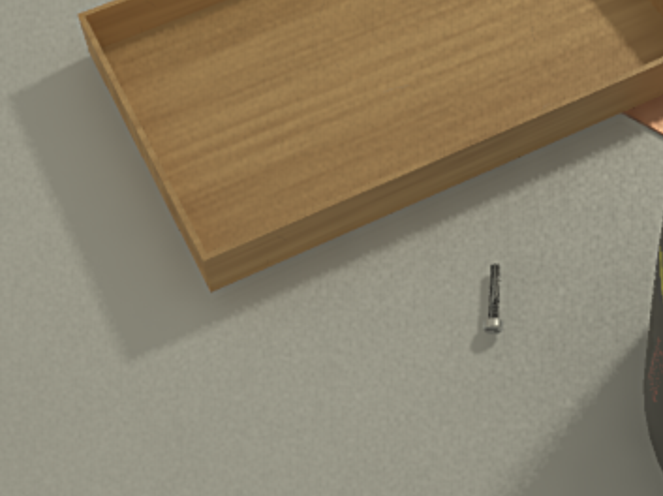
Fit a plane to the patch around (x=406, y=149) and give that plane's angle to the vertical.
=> 90°.
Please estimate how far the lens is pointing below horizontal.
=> 60°.
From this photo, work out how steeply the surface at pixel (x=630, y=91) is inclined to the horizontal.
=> 90°.
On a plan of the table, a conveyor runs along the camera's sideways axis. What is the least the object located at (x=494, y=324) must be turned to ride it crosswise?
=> 8°.
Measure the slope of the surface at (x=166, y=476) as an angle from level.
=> 0°.
